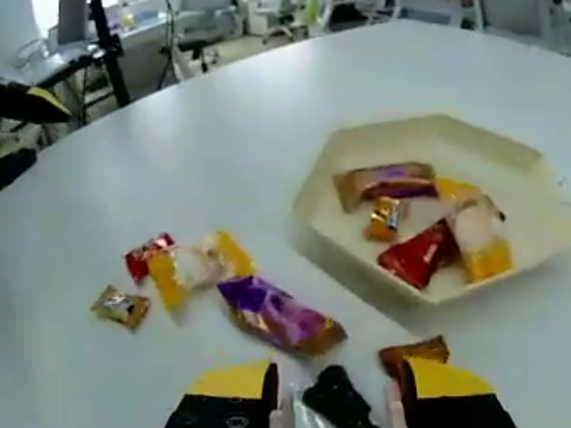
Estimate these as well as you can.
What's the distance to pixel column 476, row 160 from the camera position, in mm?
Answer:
287 millimetres
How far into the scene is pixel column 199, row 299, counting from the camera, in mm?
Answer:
230 millimetres
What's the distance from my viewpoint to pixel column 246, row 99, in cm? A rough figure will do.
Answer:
49 centimetres
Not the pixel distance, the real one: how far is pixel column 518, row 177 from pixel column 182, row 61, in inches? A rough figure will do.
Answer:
81 inches
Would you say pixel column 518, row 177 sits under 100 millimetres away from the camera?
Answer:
no
